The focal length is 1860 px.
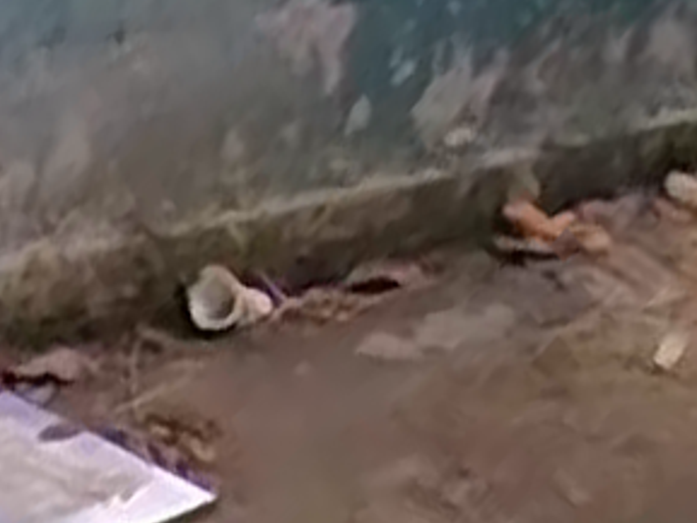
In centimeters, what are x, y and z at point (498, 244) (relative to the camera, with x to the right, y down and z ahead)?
(18.2, -2.1, 232.4)

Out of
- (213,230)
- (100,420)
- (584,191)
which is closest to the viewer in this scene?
(100,420)

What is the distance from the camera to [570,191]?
92.24 inches

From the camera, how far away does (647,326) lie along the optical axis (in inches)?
84.82

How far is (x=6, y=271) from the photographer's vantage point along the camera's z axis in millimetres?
1900

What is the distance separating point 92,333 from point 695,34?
1.016 metres

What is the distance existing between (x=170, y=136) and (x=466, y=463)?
21.35 inches

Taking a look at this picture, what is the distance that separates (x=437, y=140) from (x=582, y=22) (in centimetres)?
30.6

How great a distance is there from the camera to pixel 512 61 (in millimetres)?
2423

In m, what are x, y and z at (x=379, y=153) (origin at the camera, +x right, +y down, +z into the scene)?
(0.037, -0.131, 2.258)

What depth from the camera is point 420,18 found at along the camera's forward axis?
2258 mm

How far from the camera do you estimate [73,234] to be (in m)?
2.019

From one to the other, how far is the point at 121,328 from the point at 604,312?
22.14 inches

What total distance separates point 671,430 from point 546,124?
74.8 cm

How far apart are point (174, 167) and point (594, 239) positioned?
0.536m

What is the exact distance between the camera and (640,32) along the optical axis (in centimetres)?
252.3

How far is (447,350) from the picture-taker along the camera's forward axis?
2.053m

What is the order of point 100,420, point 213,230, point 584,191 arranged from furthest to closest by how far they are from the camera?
point 584,191
point 213,230
point 100,420

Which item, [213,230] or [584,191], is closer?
[213,230]

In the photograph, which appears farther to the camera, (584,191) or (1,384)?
(584,191)

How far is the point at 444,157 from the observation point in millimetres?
2273

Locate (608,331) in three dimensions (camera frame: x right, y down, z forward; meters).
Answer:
(0.290, 0.078, 2.148)
